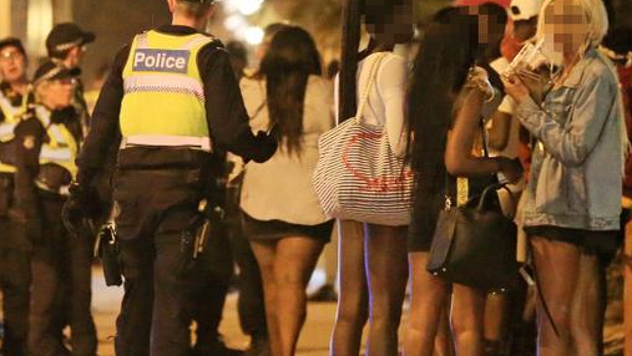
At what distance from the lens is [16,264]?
2182cm

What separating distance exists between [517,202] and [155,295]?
291 centimetres

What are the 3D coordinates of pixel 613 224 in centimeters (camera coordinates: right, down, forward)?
(122, 19, 1543)

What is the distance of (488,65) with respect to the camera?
53.4 ft

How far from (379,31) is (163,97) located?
974mm

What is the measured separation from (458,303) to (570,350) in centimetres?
51

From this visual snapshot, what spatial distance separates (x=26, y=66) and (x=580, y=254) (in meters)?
8.29

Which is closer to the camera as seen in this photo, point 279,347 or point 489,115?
point 489,115

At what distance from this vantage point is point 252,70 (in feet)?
70.9

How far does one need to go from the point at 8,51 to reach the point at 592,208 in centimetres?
798

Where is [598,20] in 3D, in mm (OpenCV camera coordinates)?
(1165, -649, 15481)

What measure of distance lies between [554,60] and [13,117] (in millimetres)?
7114

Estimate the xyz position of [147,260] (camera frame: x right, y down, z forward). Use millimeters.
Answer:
(-736, 362, 16440)

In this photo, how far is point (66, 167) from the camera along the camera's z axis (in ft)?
69.4

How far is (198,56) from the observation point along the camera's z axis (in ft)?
52.8

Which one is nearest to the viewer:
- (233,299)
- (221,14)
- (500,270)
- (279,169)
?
(500,270)

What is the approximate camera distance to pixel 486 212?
599 inches

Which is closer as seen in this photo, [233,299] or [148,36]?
[148,36]

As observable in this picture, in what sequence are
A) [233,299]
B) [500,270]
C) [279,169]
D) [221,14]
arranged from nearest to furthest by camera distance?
1. [500,270]
2. [279,169]
3. [233,299]
4. [221,14]

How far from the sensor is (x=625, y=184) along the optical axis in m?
19.6

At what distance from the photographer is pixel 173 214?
52.8 feet

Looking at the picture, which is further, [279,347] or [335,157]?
[279,347]

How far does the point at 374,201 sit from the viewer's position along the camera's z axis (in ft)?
51.5
